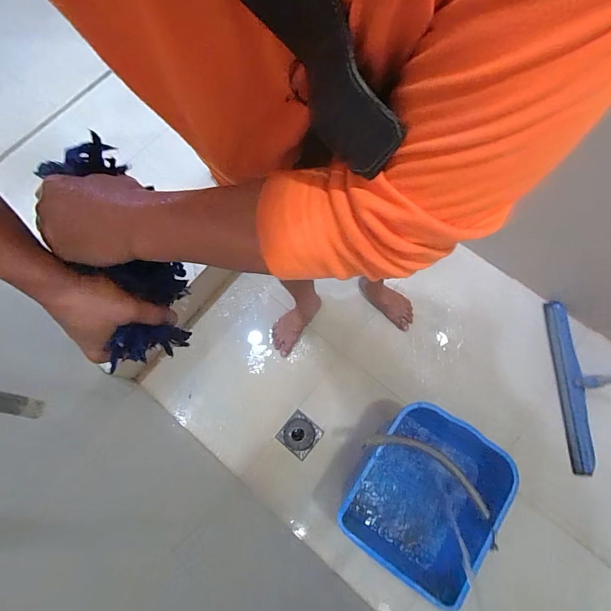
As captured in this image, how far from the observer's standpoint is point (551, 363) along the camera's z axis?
1.190 meters

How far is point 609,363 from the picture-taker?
1.097 metres

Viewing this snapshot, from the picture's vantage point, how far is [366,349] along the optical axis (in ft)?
4.108

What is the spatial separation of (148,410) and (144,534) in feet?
1.019

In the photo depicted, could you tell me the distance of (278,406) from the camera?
3.909 ft

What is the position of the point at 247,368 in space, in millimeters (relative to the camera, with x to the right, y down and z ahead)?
(-198, 213, 1240)

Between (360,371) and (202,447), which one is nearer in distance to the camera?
(202,447)

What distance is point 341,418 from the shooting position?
1185mm

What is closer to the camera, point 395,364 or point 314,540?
point 314,540

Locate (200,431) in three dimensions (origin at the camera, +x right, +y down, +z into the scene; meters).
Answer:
(-0.329, 0.395, 1.149)

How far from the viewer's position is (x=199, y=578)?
0.924m

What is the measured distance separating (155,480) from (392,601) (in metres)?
0.704

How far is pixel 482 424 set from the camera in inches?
45.95

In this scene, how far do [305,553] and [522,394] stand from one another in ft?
2.716

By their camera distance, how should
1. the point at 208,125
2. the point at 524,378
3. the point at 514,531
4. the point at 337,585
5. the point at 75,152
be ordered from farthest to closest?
the point at 524,378 > the point at 514,531 > the point at 337,585 > the point at 75,152 > the point at 208,125

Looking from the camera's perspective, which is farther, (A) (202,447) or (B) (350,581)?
(A) (202,447)

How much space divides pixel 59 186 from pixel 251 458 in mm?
974

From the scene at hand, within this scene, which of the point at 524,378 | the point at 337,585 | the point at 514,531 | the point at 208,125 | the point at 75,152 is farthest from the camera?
the point at 524,378

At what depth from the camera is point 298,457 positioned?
114.3cm

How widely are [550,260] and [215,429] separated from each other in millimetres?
1184

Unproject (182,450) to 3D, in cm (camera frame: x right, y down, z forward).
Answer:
(-36.9, 43.2, 109.4)

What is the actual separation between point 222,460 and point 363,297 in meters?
0.697

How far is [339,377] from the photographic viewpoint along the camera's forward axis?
4.039 feet
